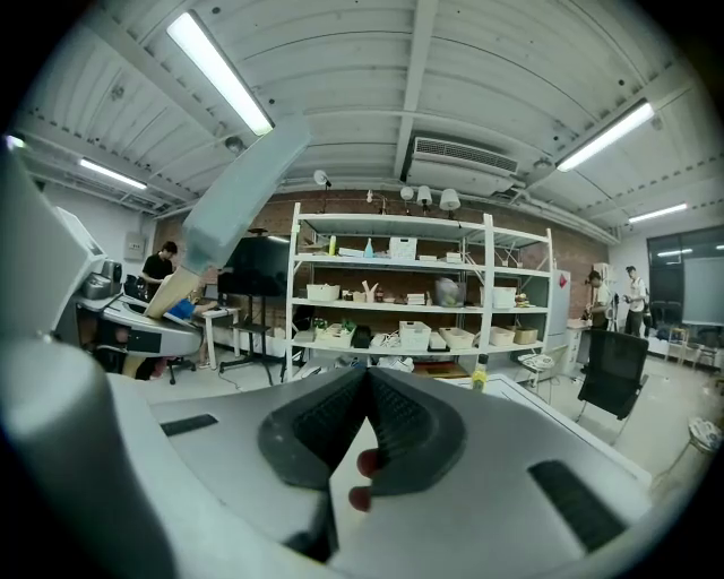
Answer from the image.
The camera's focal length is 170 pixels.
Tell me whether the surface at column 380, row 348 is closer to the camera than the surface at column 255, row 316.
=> yep
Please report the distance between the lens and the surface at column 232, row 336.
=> 2.34 m from the camera.
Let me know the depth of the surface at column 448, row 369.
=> It's 1.83 m away.
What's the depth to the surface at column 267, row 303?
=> It's roughly 2.35 m from the lens.
